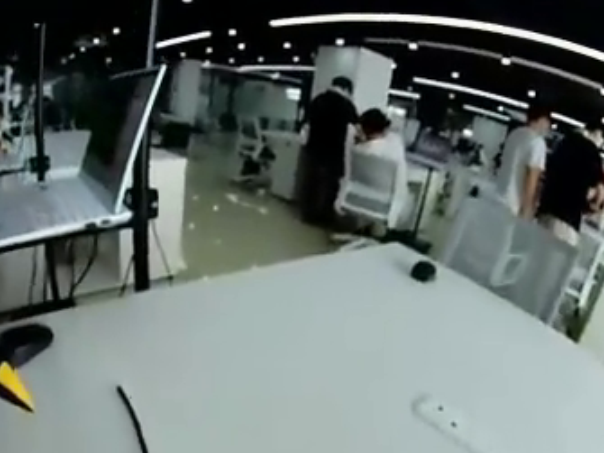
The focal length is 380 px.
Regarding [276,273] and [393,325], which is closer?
[393,325]

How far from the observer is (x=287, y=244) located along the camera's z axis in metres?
3.02

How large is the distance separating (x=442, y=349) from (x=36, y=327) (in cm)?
66.8

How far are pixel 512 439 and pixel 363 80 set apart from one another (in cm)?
543.3

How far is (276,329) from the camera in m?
0.59

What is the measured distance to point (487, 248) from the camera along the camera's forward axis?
43.50 inches

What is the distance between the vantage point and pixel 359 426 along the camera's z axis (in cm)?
42.2

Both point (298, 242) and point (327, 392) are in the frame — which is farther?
point (298, 242)

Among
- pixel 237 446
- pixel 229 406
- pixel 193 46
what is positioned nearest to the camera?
pixel 237 446

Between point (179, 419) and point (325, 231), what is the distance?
124.24 inches

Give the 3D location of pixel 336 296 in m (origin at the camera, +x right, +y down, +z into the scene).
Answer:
(0.069, 0.137, 0.747)

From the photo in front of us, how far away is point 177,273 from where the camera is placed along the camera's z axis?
7.297 feet

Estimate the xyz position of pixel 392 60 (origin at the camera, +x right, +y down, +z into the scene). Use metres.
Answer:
(1.456, -2.585, 5.428)

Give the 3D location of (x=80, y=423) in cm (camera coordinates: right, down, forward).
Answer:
(-24.0, 21.1, 32.6)

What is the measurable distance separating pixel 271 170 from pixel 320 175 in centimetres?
84.5

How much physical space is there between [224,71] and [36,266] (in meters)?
4.47

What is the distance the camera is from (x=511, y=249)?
1053 millimetres

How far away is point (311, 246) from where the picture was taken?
10.048 ft

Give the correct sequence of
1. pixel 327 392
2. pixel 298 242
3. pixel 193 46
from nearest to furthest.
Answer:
pixel 327 392 < pixel 298 242 < pixel 193 46

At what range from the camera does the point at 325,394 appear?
18.48 inches

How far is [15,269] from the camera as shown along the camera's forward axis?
135.4 centimetres

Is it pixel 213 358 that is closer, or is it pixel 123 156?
pixel 213 358

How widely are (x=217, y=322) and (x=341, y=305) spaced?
252 millimetres
